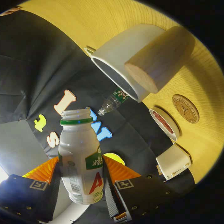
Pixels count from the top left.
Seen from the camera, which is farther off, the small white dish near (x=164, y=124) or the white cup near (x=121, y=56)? small white dish
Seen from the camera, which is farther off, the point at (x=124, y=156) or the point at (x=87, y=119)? point at (x=124, y=156)
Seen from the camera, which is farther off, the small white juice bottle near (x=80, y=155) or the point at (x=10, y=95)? point at (x=10, y=95)
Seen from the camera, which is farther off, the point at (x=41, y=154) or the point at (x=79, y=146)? point at (x=41, y=154)
